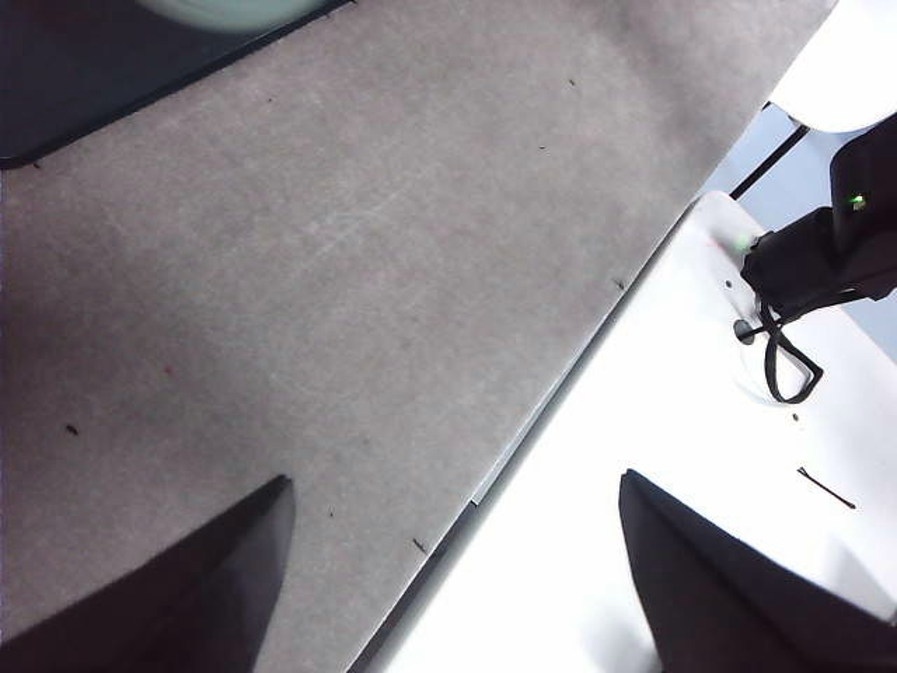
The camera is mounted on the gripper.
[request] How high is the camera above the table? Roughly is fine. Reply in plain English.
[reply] The camera is 30 centimetres above the table.
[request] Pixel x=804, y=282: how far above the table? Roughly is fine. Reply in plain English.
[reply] Measured up from the table, pixel x=804, y=282 is at 5 centimetres.
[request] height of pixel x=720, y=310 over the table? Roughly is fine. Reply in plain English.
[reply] Relative to the table, the height of pixel x=720, y=310 is 0 centimetres.
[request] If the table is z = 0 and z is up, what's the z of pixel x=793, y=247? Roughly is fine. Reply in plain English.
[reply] Relative to the table, the height of pixel x=793, y=247 is 5 centimetres.
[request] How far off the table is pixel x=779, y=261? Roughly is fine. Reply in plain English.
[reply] Relative to the table, the height of pixel x=779, y=261 is 4 centimetres.
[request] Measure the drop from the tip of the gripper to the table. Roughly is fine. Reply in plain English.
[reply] The fingertips are 19 centimetres off the table.
